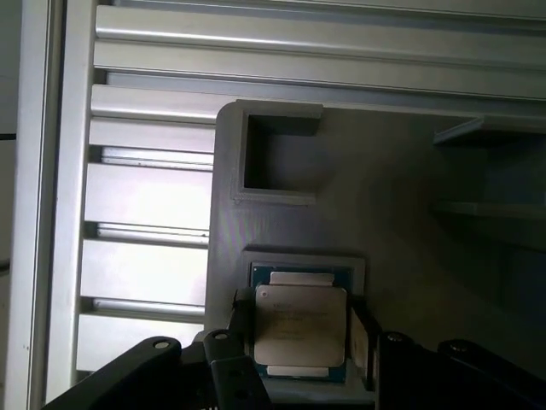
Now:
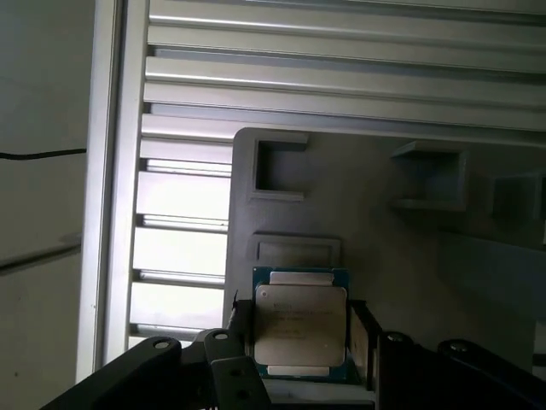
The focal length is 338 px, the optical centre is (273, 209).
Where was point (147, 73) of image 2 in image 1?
[98, 29]
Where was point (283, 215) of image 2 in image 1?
[286, 225]
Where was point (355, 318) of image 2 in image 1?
on the gripper
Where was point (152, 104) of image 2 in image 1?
[108, 72]
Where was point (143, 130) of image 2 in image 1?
[94, 107]
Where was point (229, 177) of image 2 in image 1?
[212, 171]
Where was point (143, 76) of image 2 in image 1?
[93, 32]
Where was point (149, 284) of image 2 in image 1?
[103, 316]
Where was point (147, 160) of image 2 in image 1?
[101, 148]
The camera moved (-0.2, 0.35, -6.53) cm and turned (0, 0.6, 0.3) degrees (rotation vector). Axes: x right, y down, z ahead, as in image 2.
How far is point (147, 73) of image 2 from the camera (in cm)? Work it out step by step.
Match in image 1: (98, 29)
Lens distortion: small
Without the rotation = (98, 29) rotated by (0, -0.6, -0.3) degrees = (93, 29)
Disparity in x = 93 - 147 = -54 px
Pixels from centre = 93 - 273 = -180 px
Depth = (focal length * move right - pixels from centre * move ahead) / disparity = (338 * (-0.2) - (-180) * (-6.53)) / (-54) = (-67.6 - 1175.4) / (-54) = -1243 / (-54) = 23.0 cm
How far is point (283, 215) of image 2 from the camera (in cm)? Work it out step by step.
Match in image 1: (286, 225)
Lens distortion: small
Without the rotation = (286, 225) rotated by (0, -0.6, -0.3) degrees = (283, 225)
Disparity in y = 225 - 215 = 10 px
Pixels from centre = 225 - 209 = 16 px
Depth = (focal length * move down - pixels from centre * move ahead) / disparity = (338 * 0.35 - 16 * (-6.53)) / 10 = (118.3 - (-104.48)) / 10 = 222.78 / 10 = 22.3 cm
